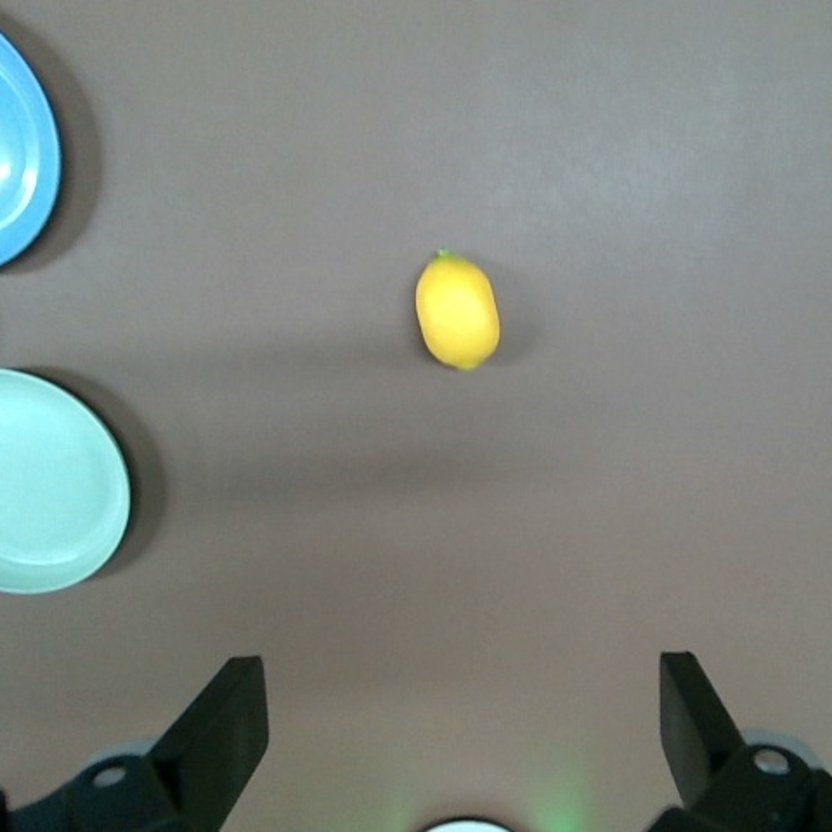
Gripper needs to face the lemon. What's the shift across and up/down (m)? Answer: 0.023 m left; 0.105 m up
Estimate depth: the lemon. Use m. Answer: 0.490 m
